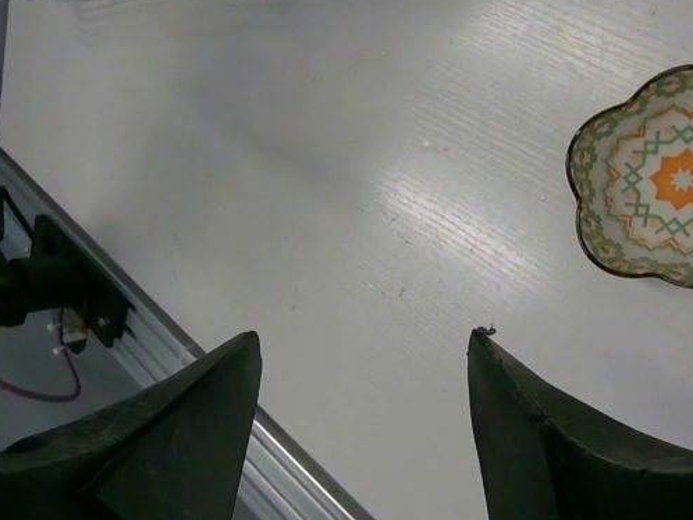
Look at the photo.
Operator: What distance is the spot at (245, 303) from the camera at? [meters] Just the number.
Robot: 0.496
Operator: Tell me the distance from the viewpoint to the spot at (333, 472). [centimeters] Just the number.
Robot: 45.4
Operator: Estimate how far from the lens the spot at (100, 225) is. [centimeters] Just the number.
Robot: 63.4
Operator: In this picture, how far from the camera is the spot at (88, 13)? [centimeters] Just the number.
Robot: 59.2
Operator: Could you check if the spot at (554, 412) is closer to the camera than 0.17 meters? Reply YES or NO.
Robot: YES.
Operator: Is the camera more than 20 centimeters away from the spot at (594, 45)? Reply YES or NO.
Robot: YES.
